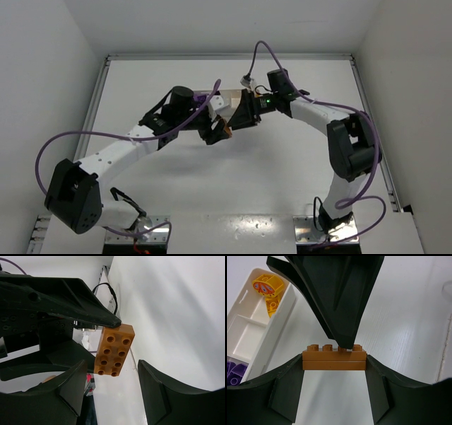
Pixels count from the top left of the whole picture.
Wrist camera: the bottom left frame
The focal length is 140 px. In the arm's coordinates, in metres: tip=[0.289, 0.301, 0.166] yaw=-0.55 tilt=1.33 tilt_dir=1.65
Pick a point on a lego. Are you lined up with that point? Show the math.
Lego: pixel (113, 351)
Where the gripper would land if lowered straight down: (119, 361)
Gap right in the picture ≈ 0.002 m
Gap up in the picture ≈ 0.013 m
Picture right, in the arm's axes = (cos(yaw), sin(yaw)) = (cos(-0.55), sin(-0.55)) = (0.853, -0.523)
Picture up, in the arm's axes = (-sin(yaw), cos(yaw)) = (0.523, 0.853)
Move = gap right · picture right + gap up · picture up = 0.002 · (0.853, -0.523) + 0.013 · (0.523, 0.853) = (0.009, 0.010) m
Goal = tip + move = (0.289, 0.301) + (0.009, 0.010) = (0.298, 0.311) m
Length of the move = √(0.009² + 0.010²) = 0.013 m
Lined up (within 0.02 m)? 0.013 < 0.02, so yes
